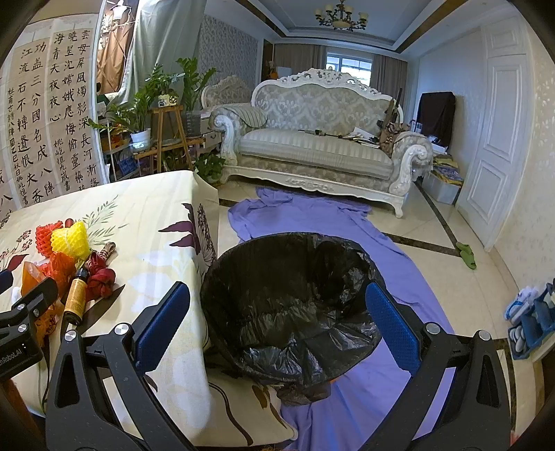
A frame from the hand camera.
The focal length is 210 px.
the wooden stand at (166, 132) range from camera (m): 1.28
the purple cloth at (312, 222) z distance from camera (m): 1.47
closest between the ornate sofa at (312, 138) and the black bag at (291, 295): black bag
